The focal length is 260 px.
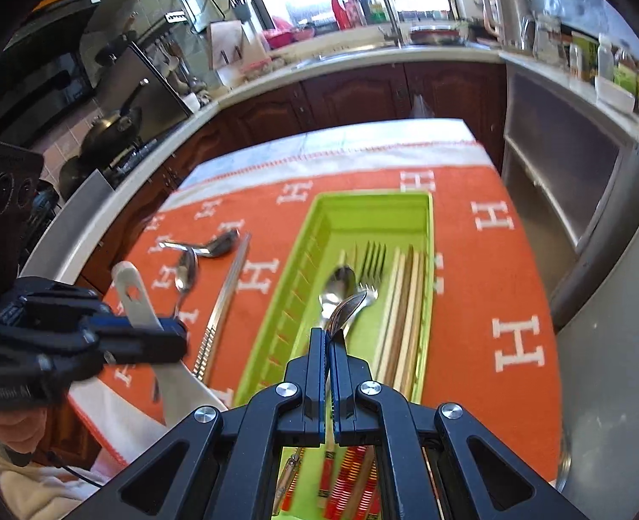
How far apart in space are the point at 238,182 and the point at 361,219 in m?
0.30

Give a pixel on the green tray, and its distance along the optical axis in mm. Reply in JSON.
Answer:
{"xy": [430, 245], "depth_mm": 189}

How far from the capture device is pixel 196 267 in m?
0.32

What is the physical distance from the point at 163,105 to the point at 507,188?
1.43 meters

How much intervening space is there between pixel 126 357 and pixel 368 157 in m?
0.40

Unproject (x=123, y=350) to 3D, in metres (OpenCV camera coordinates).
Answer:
(-0.087, 0.038, 0.086)

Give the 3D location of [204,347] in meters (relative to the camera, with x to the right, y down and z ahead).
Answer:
(-0.121, 0.090, 0.243)

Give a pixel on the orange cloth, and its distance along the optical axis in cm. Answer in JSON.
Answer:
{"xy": [483, 280], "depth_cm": 20.3}

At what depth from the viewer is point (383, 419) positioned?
2.44 inches

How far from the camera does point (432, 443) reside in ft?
0.19

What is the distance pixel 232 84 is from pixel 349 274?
1249mm

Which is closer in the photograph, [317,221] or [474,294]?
[474,294]

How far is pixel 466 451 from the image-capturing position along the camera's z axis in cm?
4.4

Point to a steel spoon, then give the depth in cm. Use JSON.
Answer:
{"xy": [349, 307], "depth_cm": 12.7}

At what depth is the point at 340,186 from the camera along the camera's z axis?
353mm

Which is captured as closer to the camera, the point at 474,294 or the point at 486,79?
the point at 474,294

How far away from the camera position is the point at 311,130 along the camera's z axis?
0.94m

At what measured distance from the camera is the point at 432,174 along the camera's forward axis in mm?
318

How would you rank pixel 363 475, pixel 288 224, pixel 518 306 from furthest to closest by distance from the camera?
pixel 288 224 > pixel 518 306 > pixel 363 475

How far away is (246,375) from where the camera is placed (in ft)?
0.54
